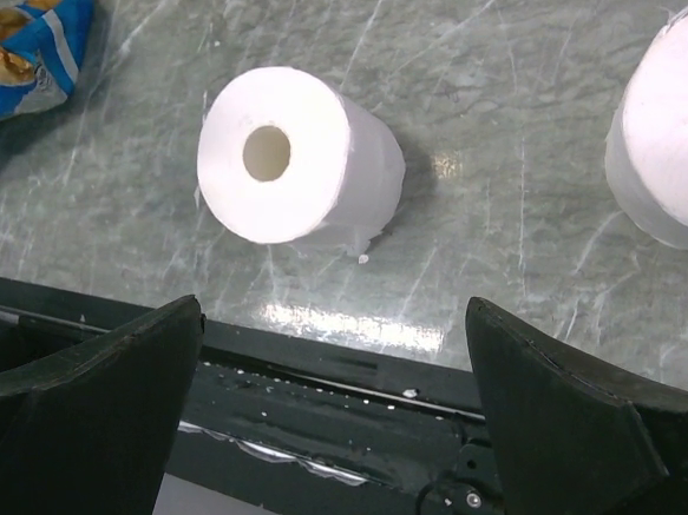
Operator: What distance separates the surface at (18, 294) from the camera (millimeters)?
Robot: It's about 564 millimeters away.
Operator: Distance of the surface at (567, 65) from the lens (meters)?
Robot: Close to 0.301 meters.
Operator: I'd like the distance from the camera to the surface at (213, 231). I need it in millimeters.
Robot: Maybe 429 millimeters.
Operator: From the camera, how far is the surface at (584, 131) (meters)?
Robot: Roughly 0.297 meters from the viewpoint.
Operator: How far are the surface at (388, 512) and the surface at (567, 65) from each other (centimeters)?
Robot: It comes to 34.6 centimeters.
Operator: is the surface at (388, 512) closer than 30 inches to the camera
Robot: Yes.
